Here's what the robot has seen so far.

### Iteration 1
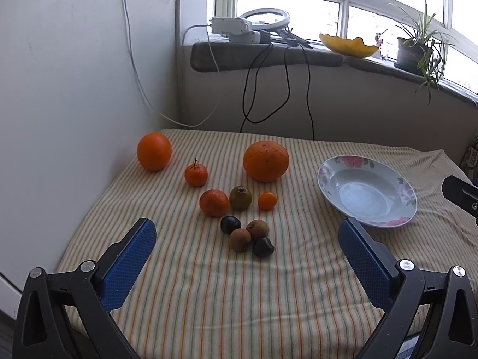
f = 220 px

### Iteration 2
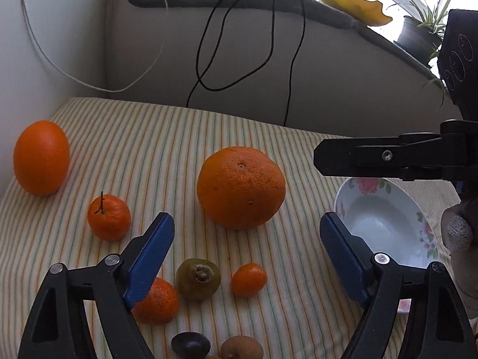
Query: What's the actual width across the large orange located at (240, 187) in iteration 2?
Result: 72 millimetres
